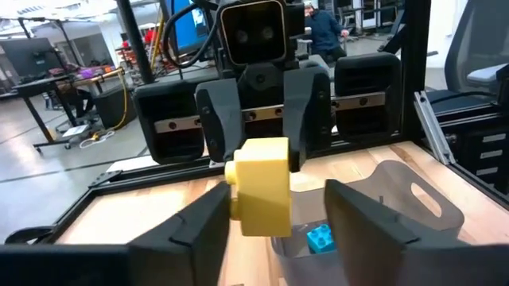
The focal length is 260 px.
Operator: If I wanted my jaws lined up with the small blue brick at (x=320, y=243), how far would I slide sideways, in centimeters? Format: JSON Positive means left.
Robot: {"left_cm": -7}
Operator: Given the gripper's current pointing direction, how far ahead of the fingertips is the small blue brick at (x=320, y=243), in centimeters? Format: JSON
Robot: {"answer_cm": 17}
